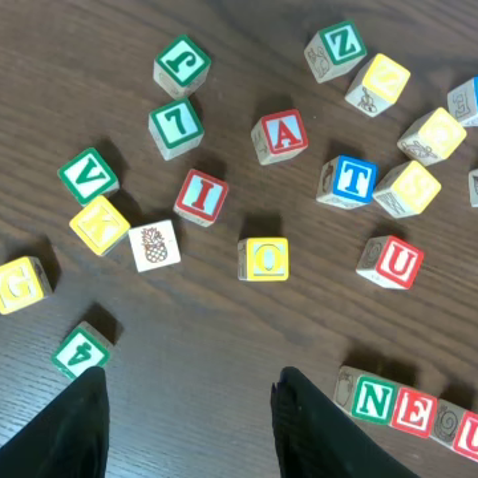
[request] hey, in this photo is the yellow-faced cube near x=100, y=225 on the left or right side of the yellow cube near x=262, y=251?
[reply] Left
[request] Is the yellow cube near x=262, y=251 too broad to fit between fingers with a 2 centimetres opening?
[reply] Yes
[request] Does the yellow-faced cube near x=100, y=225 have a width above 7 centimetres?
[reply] No
